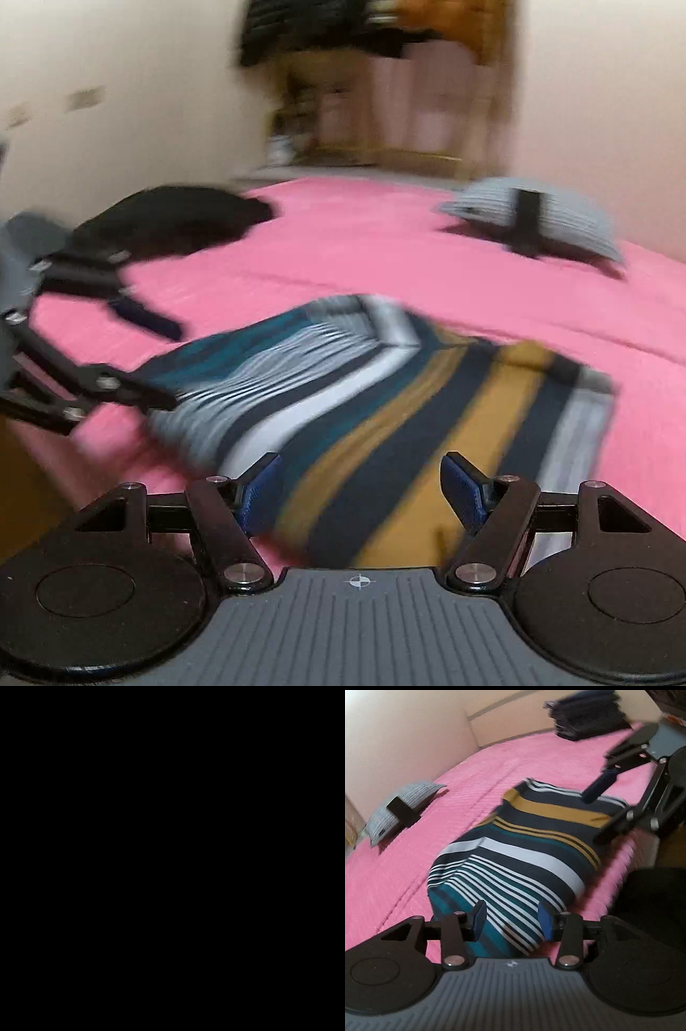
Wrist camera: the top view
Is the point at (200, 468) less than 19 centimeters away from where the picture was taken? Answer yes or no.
no
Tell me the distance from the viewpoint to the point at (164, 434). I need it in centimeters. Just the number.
25.4
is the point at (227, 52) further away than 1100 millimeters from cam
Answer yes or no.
yes
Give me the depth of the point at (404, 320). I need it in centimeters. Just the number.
38.5
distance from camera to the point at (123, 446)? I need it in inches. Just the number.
10.4
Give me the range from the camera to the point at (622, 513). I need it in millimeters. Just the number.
68
